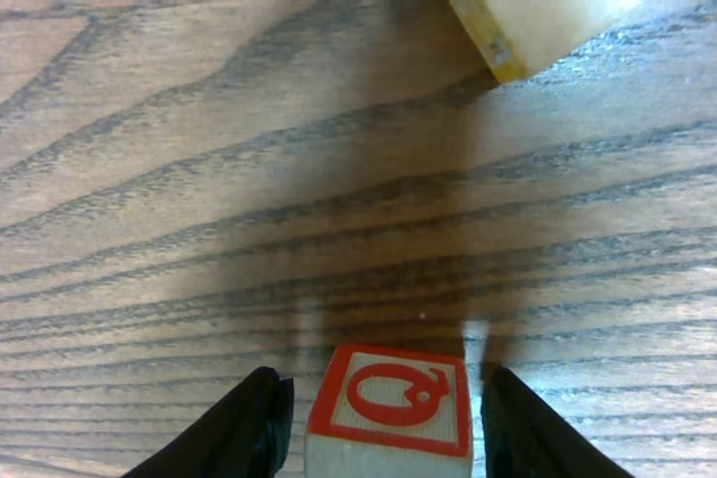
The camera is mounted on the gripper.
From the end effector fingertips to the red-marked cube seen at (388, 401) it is 1.6 centimeters.
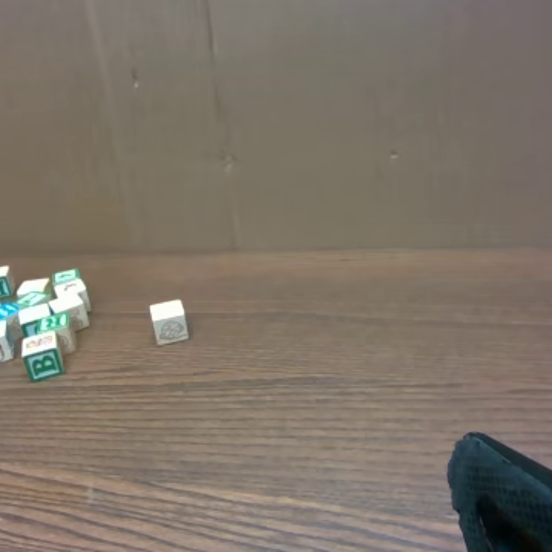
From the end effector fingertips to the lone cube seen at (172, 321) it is 37.1 centimeters.
